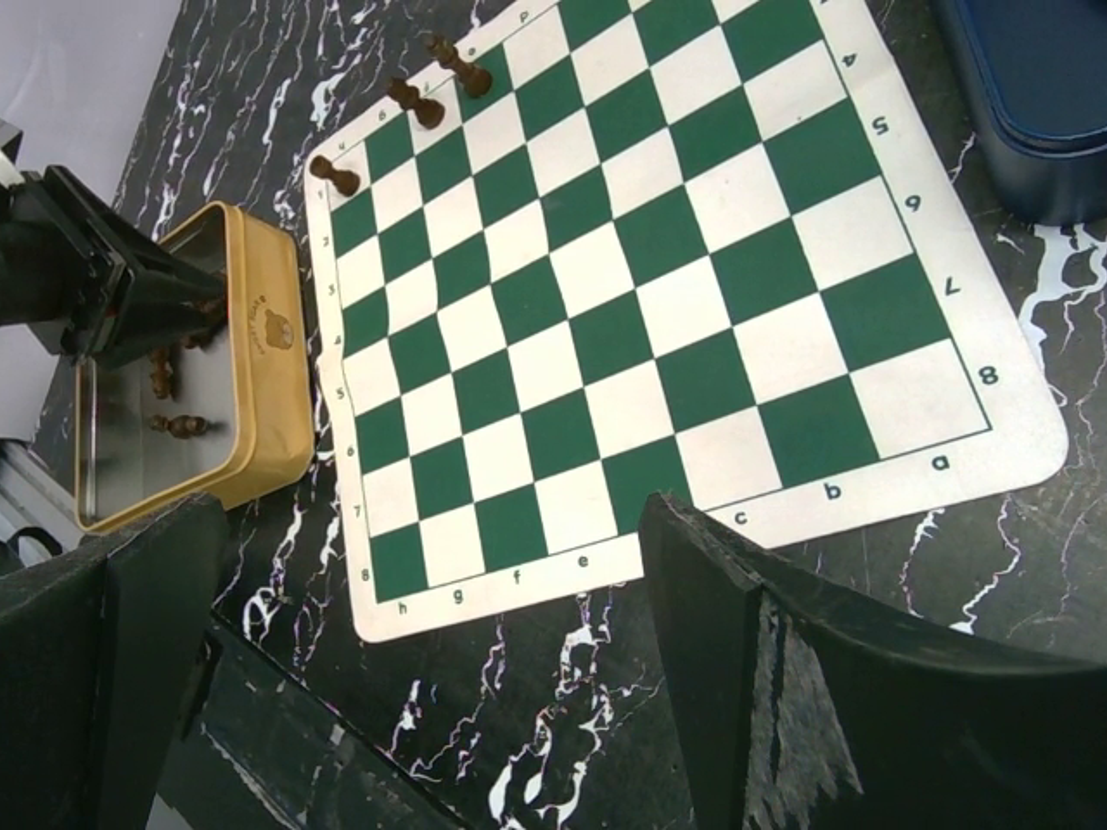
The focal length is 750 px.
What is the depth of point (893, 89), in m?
0.302
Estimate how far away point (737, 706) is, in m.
0.099
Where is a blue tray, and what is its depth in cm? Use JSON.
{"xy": [1083, 113], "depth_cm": 26.2}
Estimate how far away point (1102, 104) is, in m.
0.259
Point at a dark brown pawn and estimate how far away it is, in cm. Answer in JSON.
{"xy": [402, 90], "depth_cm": 42.9}
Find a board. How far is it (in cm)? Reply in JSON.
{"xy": [661, 294], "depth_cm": 34.7}
